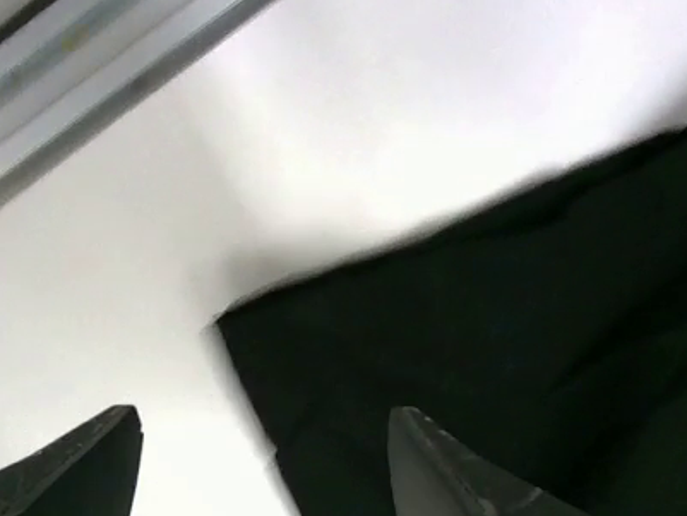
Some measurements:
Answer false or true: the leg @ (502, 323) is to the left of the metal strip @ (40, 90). false
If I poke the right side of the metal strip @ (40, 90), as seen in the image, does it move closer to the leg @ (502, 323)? no
